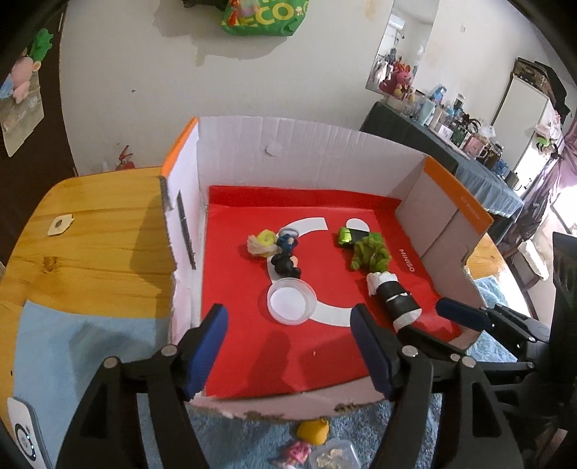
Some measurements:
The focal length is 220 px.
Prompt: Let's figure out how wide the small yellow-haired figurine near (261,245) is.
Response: 1.2 inches.

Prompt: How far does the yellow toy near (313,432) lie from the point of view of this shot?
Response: 4.4 inches.

